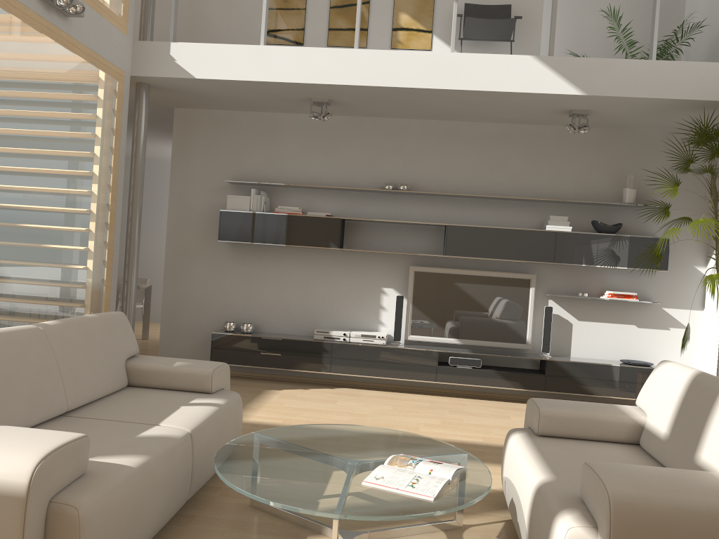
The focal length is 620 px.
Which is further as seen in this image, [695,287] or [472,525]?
[695,287]

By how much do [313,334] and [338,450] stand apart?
136 inches

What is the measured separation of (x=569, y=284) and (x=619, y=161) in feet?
4.21

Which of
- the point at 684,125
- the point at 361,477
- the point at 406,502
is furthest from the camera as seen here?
the point at 684,125

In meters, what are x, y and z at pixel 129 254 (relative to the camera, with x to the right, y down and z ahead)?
(-2.04, -0.13, 5.53)

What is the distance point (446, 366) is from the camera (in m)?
5.90

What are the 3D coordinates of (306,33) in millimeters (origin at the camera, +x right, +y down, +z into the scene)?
(-536, -2387, 6291)

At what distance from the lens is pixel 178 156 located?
6.42 metres

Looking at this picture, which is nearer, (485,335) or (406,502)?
(406,502)

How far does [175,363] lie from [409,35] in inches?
163

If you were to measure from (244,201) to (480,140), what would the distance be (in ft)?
7.85

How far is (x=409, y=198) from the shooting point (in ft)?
20.4

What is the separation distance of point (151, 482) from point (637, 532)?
1.75 meters

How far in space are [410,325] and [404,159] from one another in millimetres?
1648

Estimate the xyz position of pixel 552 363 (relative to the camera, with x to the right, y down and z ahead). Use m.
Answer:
(1.79, 0.88, 5.80)

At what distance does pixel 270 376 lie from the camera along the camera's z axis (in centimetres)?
634

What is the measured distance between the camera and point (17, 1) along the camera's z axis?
382cm

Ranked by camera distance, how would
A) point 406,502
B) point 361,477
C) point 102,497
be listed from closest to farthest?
point 102,497, point 406,502, point 361,477

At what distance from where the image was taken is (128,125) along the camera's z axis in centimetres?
751

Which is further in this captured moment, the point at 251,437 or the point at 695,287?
the point at 695,287

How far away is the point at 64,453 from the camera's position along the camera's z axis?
206 centimetres

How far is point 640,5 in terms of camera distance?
23.1 feet

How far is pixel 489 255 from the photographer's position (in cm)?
585
